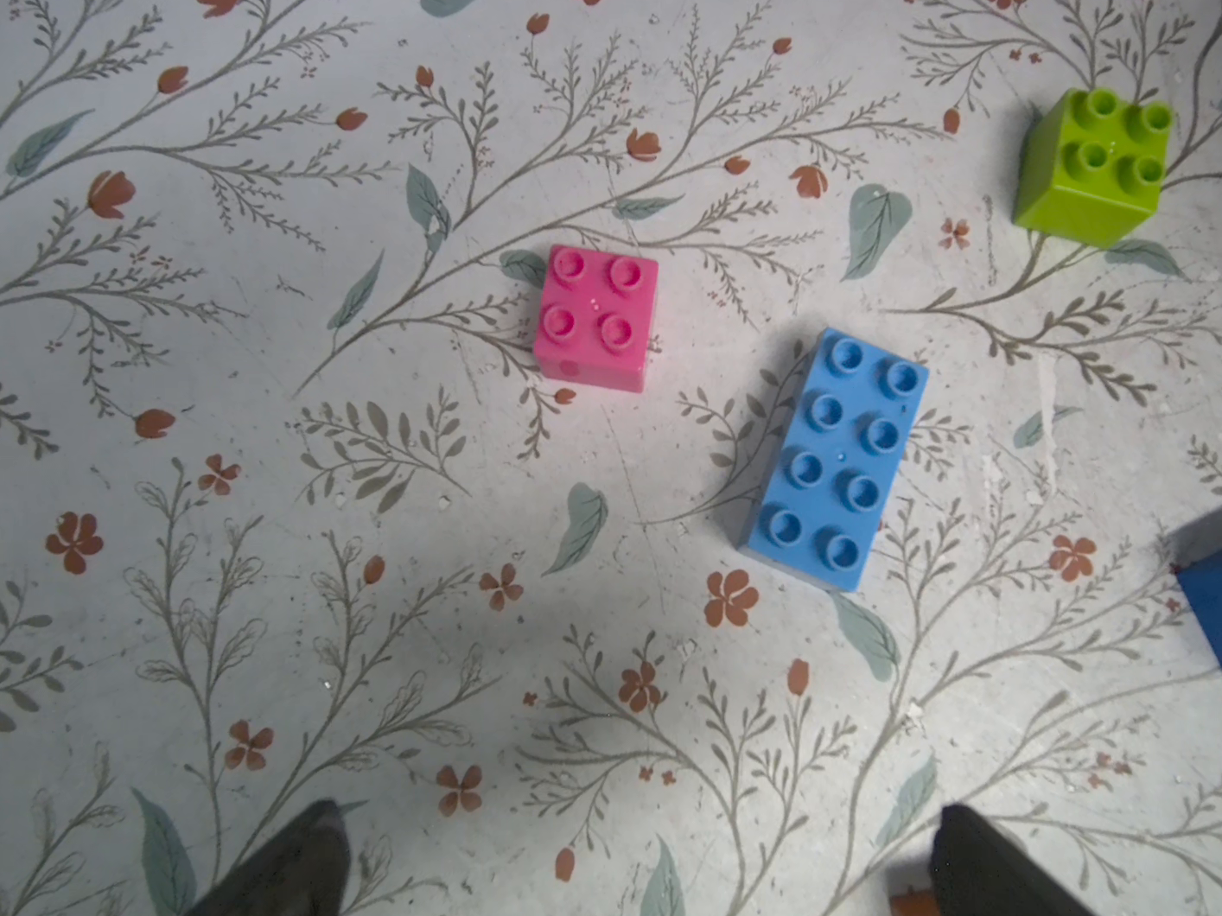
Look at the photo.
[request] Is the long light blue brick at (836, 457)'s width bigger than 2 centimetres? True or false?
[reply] true
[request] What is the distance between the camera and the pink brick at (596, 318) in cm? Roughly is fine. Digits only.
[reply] 16
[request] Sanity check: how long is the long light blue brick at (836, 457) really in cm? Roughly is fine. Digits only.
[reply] 6
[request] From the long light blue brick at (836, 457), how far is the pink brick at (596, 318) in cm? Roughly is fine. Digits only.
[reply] 8
